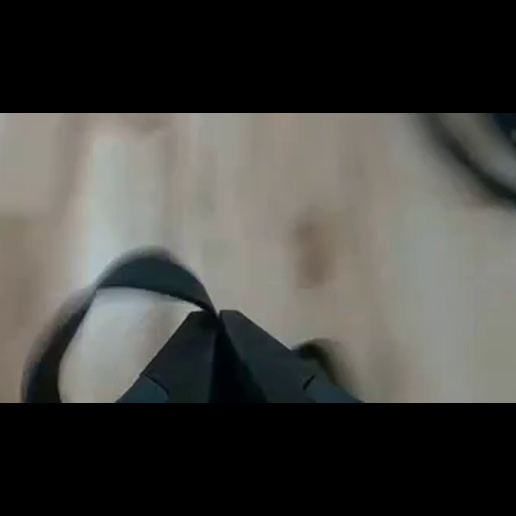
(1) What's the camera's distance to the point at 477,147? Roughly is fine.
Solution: About 12 inches.
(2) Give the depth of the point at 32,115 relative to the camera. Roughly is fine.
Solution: 8 inches, roughly.
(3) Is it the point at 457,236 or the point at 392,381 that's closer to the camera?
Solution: That's the point at 392,381.
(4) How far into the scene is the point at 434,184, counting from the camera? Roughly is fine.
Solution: 11 inches.
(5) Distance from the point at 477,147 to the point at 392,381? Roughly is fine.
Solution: roughly 6 inches
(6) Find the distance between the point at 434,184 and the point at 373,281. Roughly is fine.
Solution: Around 3 inches, point to point.
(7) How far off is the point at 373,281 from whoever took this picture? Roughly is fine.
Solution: It's 10 inches away.
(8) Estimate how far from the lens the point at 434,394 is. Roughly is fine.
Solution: That's 9 inches.
